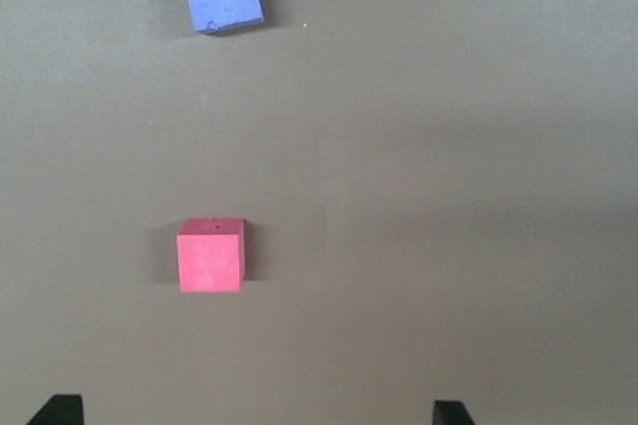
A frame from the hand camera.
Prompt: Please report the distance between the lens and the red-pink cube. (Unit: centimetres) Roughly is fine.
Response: 57 cm

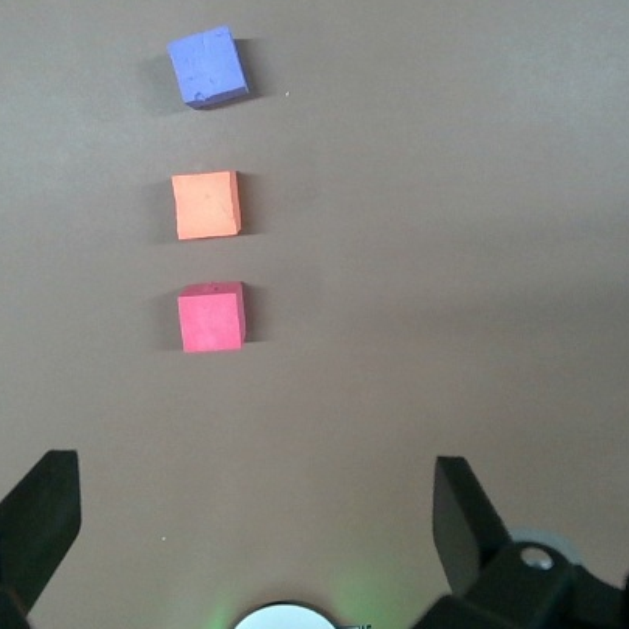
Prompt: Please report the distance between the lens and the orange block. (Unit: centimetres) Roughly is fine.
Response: 59 cm

